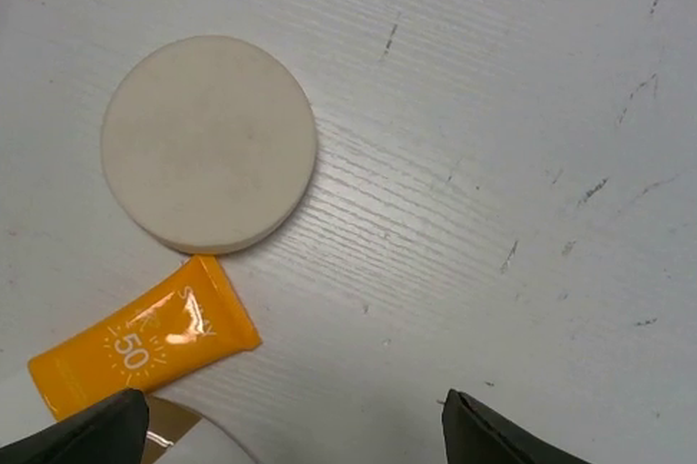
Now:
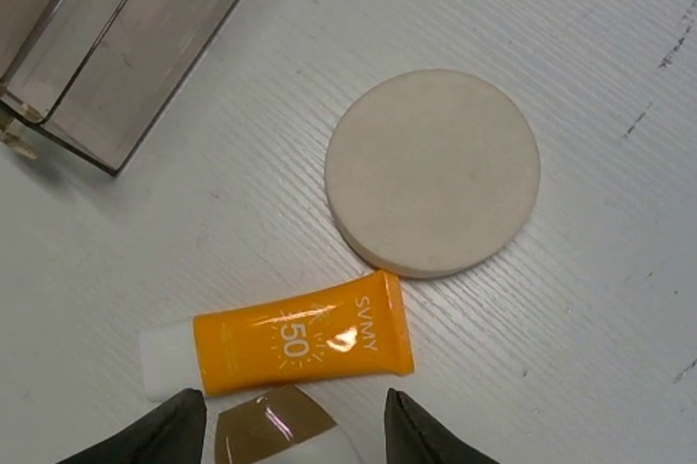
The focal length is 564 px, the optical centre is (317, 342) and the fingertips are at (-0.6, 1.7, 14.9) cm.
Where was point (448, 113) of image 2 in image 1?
[206, 81]
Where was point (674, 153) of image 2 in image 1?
[436, 55]
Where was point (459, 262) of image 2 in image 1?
[265, 225]
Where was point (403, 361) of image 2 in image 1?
[248, 337]
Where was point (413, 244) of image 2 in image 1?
[214, 221]
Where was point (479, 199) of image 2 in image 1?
[263, 157]
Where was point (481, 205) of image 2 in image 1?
[266, 162]
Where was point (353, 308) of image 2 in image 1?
[179, 301]
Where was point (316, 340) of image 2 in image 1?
[152, 344]
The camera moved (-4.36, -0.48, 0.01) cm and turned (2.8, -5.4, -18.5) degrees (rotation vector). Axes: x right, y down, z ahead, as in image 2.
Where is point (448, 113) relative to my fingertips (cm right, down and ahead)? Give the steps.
Match in image 1: (206, 81)
Lens distortion: small
Without the rotation = (206, 81) rotated by (-2.8, 5.4, 18.5) degrees = (342, 102)
Disparity in x = 342 - 448 = -106 px
Pixels from centre = 342 - 317 = 25 px
Depth = (focal length * move right - pixels from centre * move ahead) / disparity = (564 * (-4.36) - 25 * 0.01) / (-106) = (-2459.04 - 0.25) / (-106) = -2459.29 / (-106) = 23.2 cm
Right of the camera = (x - centre x) * depth / focal length = (448 - 317) * 23.2 / 564 = 5.4 cm
Down from the camera = (y - centre y) * depth / focal length = (113 - 342) * 23.2 / 564 = -9.4 cm
Offset = (right, down, depth) - fingertips = (5.4, -9.4, 23.2) - (-0.6, 1.7, 14.9) = (6.0, -11.1, 8.3) cm
If I closed now, would that point be between the fingertips? no
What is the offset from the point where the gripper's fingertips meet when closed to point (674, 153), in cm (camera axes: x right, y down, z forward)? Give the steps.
Match in image 1: (436, 55)
Lens distortion: small
Without the rotation = (436, 55) rotated by (-2.8, 5.4, 18.5) degrees = (571, 141)
Disparity in x = 571 - 674 = -103 px
Pixels from centre = 571 - 317 = 254 px
Depth = (focal length * move right - pixels from centre * move ahead) / disparity = (564 * (-4.36) - 254 * 0.01) / (-103) = (-2459.04 - 2.54) / (-103) = -2461.58 / (-103) = 23.9 cm
Right of the camera ≈ 15.4 cm
Down from the camera ≈ -8.1 cm
Offset = (right, down, depth) - fingertips = (15.4, -8.1, 23.9) - (-0.6, 1.7, 14.9) = (16.0, -9.8, 9.0) cm
If I closed now, would that point be between the fingertips? no
